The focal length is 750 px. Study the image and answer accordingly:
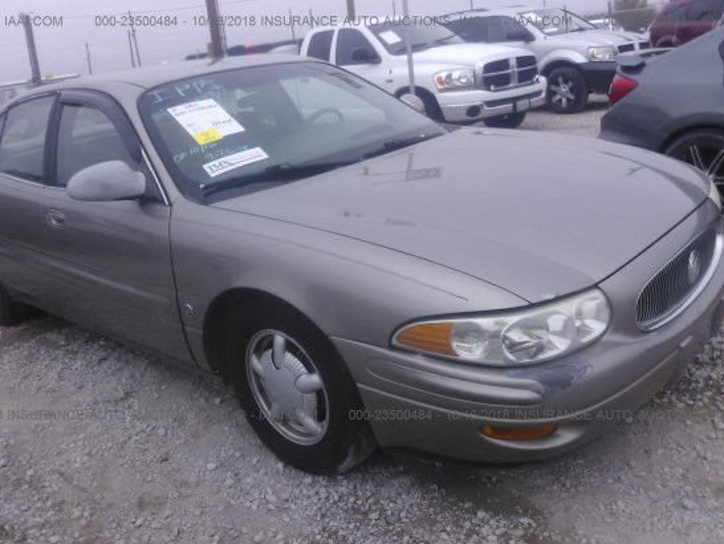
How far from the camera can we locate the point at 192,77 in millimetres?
3498

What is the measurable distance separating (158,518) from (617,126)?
4.04 meters

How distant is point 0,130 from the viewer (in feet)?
14.6

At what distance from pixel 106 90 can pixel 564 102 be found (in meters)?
9.68

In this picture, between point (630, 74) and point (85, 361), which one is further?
point (630, 74)

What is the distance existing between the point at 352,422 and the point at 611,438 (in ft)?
3.43

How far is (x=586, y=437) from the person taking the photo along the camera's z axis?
2330 millimetres

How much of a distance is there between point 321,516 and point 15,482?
1.35 m

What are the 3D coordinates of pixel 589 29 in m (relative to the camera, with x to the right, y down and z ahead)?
(3.93, -4.19, 12.95)

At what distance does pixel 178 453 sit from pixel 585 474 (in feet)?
5.38

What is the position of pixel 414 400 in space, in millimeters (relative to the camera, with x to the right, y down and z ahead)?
(160, 391, 2303)

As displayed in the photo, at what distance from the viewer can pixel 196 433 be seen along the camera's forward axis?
3.29 meters

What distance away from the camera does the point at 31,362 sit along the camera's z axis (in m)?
4.24

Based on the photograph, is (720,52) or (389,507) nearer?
(389,507)

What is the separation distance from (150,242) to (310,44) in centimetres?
862

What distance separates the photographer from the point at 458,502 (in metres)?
2.66

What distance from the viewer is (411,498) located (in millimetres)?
2705

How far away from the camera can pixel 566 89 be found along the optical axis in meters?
11.8

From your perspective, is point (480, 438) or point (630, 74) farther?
point (630, 74)

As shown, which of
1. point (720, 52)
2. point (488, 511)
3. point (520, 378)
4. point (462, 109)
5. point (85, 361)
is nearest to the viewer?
point (520, 378)

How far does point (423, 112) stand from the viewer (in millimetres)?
4097

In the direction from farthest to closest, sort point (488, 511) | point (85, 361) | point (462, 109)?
point (462, 109) > point (85, 361) > point (488, 511)

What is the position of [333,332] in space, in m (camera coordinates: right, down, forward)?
(-0.09, 0.20, 2.43)
